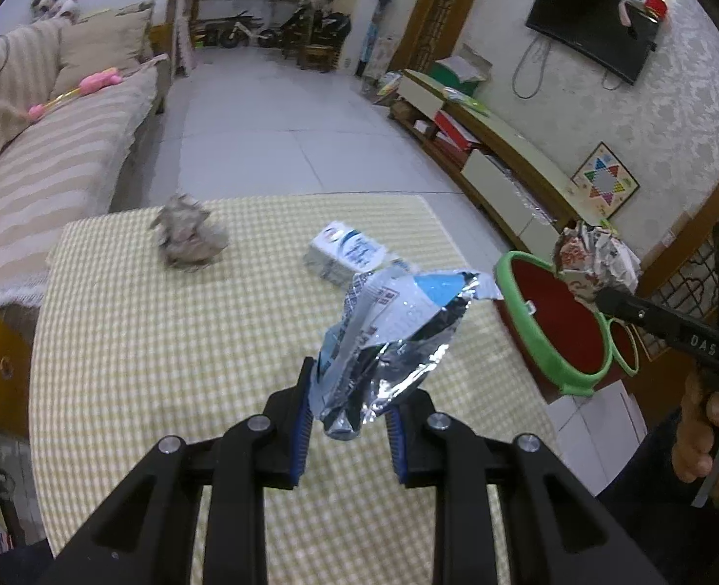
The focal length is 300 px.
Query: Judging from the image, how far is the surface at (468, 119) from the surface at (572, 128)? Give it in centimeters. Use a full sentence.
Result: Between the surface at (468, 119) and the surface at (572, 128), the distance is 59.8 centimeters.
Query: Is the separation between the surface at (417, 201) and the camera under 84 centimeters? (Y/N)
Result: Y
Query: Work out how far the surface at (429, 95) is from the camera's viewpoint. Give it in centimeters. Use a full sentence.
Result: The surface at (429, 95) has a depth from the camera of 147.8 centimeters.
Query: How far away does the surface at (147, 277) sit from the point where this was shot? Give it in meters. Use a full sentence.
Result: Measured from the camera, the surface at (147, 277) is 0.249 meters away.
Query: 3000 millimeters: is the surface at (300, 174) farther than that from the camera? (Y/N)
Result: N
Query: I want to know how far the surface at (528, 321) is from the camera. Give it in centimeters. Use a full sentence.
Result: From the lens, the surface at (528, 321) is about 31.0 centimeters away.
